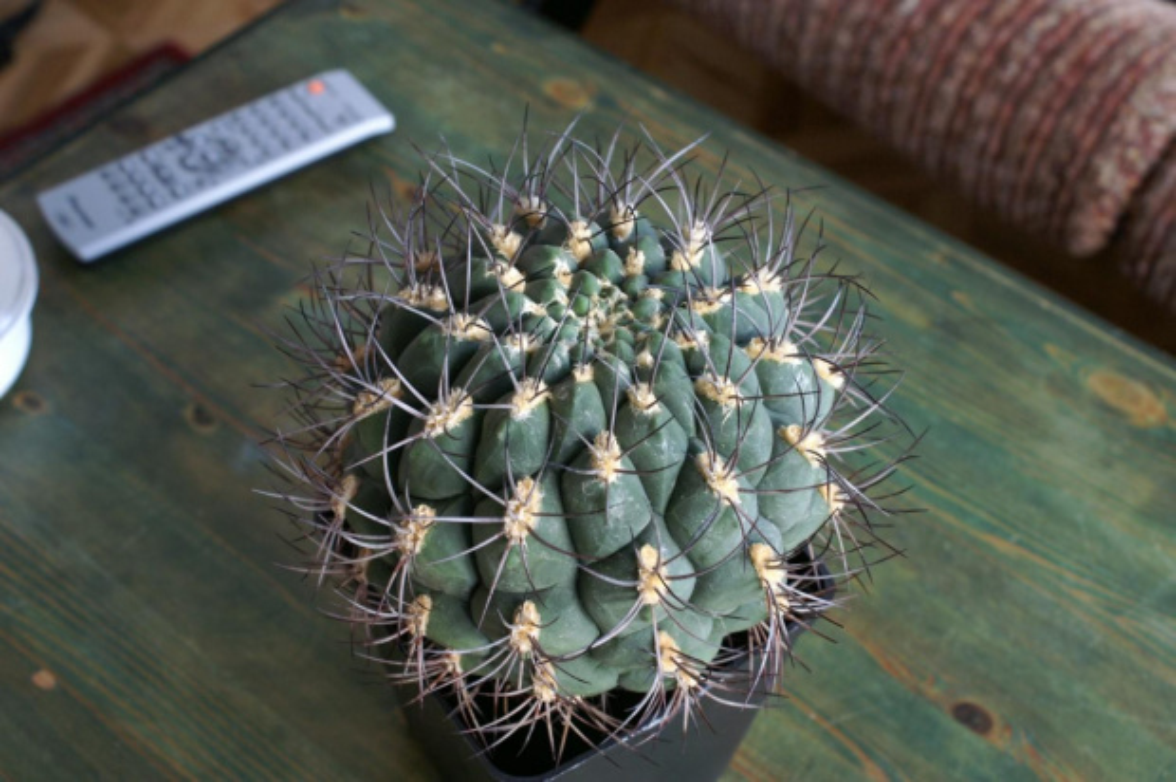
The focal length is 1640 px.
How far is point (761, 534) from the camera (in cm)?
53.6
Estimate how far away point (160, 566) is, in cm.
70.3
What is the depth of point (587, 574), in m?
0.525
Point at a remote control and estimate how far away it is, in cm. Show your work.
Location: (211, 162)
Endpoints: (52, 226), (370, 97)
Size in pixels = sqrt((370 - 52)^2 + (226 - 97)^2) = 343 px
Physical size ≈ 17.4 cm
Distance = focal length * physical size / size in pixels = 1640 * 17.4 / 343 = 83.2 cm
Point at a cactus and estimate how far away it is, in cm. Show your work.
Location: (583, 437)
Endpoints: (281, 494), (890, 386)
Size in pixels = sqrt((890 - 281)^2 + (494 - 386)^2) = 619 px
Physical size ≈ 20.4 cm
Distance = focal length * physical size / size in pixels = 1640 * 20.4 / 619 = 54.0 cm
